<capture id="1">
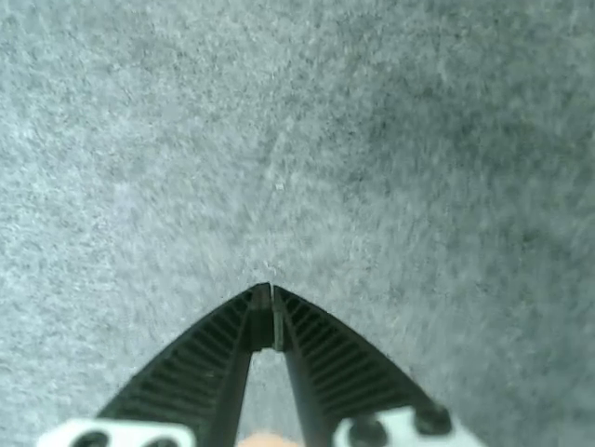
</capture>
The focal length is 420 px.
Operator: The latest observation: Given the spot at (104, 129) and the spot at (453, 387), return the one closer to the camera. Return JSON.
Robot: {"value": "spot at (104, 129)"}
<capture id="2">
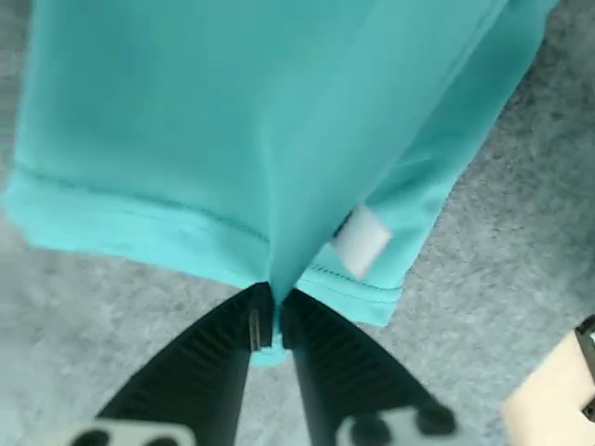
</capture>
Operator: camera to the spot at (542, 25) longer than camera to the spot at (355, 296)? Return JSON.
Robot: {"value": false}
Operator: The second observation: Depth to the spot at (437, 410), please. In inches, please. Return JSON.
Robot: {"value_in": 3.1}
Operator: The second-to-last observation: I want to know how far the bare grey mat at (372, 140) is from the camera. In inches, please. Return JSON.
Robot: {"value_in": 6.9}
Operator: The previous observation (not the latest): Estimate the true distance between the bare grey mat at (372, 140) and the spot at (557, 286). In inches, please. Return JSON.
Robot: {"value_in": 4.3}
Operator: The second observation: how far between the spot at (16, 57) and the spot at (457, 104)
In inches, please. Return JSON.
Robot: {"value_in": 5.8}
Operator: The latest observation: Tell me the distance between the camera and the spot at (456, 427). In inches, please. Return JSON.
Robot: {"value_in": 2.9}
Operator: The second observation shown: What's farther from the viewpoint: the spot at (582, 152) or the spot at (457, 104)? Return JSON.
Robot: {"value": "spot at (582, 152)"}
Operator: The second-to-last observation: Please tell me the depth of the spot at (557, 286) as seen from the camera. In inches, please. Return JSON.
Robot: {"value_in": 7.5}
